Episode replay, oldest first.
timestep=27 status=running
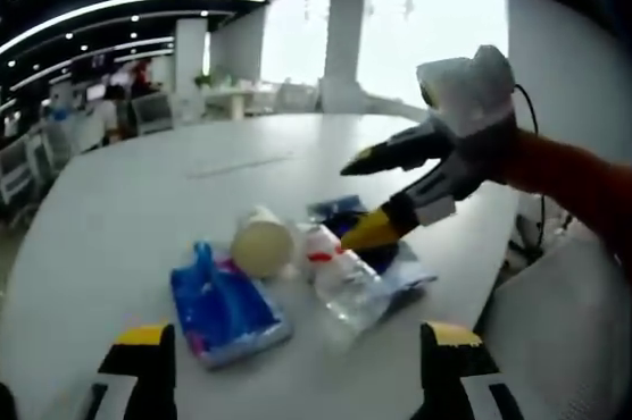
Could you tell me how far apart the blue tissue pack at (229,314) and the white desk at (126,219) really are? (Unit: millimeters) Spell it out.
Three hundred twelve millimetres.
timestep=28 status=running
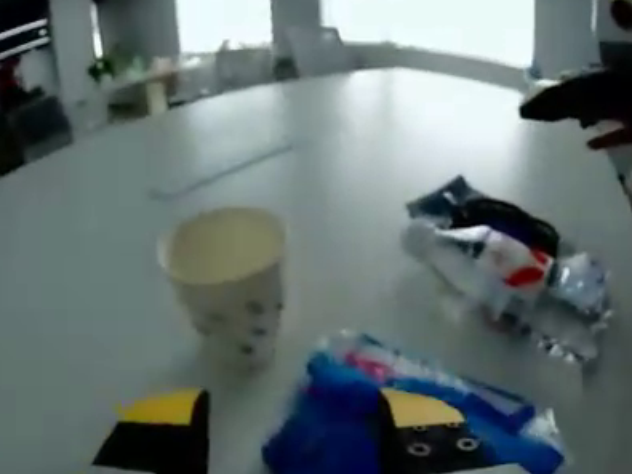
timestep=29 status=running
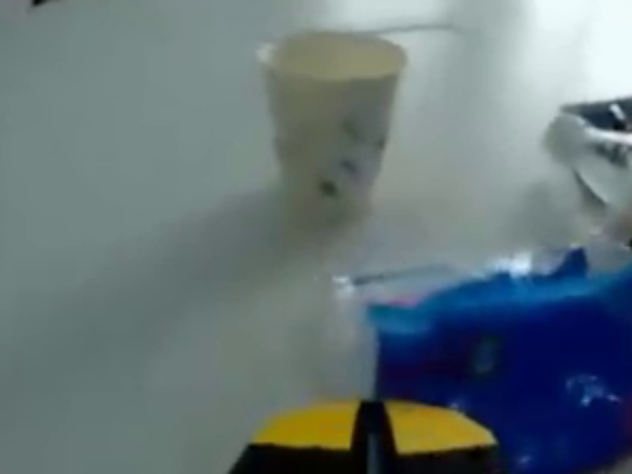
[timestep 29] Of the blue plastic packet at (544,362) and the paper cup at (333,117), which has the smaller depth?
The blue plastic packet.
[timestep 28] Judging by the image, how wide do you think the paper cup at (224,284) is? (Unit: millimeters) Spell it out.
Fifty-nine millimetres.
